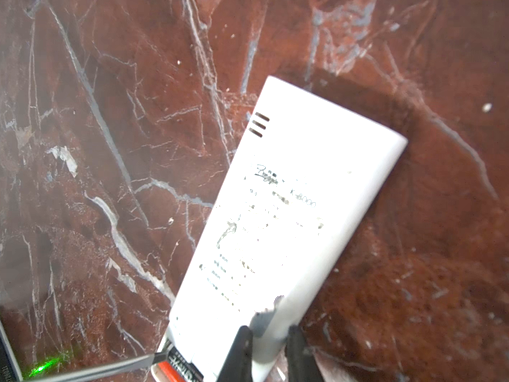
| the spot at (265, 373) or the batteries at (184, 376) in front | The spot at (265, 373). |
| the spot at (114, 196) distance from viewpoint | 7 inches. |
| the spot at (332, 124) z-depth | 3 inches. |
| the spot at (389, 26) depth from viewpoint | 3 inches. |
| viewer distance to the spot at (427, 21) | 3 inches. |
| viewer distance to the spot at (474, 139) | 3 inches. |
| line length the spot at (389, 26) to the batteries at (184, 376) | 6 inches. |
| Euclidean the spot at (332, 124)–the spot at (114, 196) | 6 inches. |
